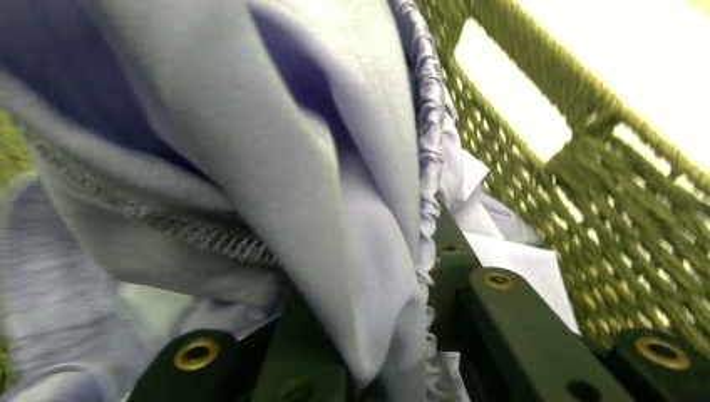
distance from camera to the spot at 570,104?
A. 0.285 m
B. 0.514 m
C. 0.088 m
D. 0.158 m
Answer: D
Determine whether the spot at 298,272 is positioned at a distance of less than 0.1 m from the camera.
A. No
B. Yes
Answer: B
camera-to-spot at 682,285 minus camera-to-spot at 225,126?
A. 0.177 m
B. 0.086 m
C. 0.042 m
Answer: B
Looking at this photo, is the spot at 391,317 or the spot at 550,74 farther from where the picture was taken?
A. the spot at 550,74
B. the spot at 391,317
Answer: A
